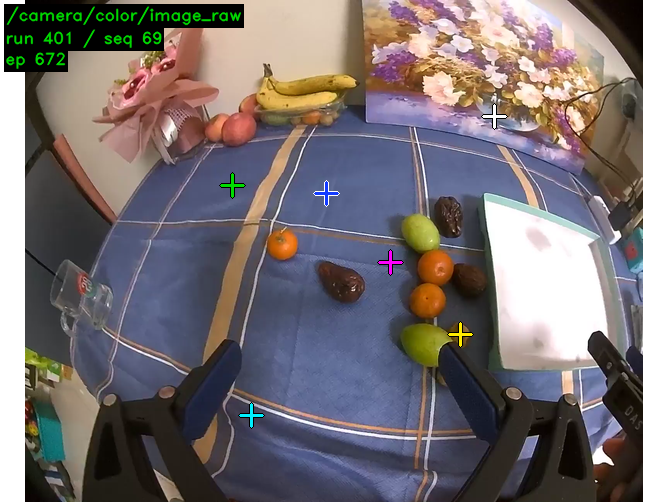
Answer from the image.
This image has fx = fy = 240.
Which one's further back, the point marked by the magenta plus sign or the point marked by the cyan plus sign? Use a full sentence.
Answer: Of the point marked by the magenta plus sign and the point marked by the cyan plus sign, the one sitting further away is the point marked by the magenta plus sign.
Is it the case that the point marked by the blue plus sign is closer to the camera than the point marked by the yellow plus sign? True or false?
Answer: False
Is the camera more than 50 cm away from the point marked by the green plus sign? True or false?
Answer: False
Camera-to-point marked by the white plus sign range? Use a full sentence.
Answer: The point marked by the white plus sign appears at a camera distance of 32.4 cm.
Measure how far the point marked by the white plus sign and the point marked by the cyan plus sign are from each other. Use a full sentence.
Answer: The direct distance between the point marked by the white plus sign and the point marked by the cyan plus sign works out to 61.7 cm.
